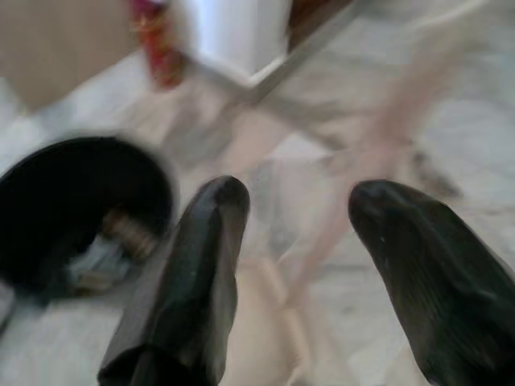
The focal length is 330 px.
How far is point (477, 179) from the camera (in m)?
0.899
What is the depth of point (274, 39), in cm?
89.3
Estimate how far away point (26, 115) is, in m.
0.939
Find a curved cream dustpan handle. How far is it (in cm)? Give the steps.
Position in the image: (390, 132)
Edges: (360, 140), (398, 159)
Apparent size = √((398 − 360)² + (159 − 140)²) = 42 px
Actual size ≈ 11.8 cm
Depth = focal length × actual size ÷ apparent size = 330 × 11.8 ÷ 42 = 92.7 cm
